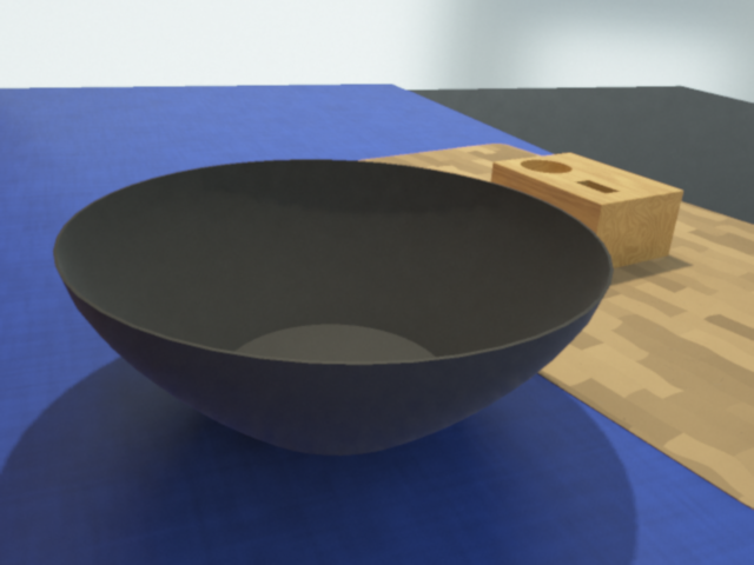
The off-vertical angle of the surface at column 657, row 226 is 0°.
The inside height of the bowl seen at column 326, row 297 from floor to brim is 0.086 metres.
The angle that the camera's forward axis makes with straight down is 66°.
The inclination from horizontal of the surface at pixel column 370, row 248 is 50°.
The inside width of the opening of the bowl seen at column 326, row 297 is 0.254 metres.
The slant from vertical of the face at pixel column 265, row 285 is 45°.
